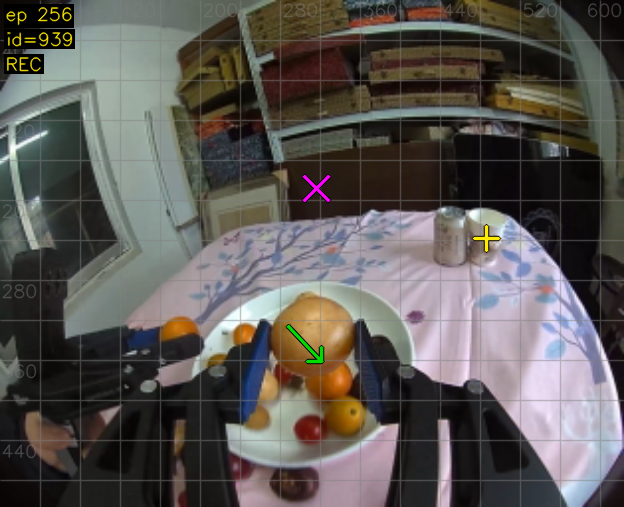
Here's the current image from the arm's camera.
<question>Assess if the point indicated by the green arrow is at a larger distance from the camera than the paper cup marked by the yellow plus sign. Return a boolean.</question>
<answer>false</answer>
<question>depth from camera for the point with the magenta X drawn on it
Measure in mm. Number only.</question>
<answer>1217</answer>
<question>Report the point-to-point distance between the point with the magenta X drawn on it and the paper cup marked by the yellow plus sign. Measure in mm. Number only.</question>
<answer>1008</answer>
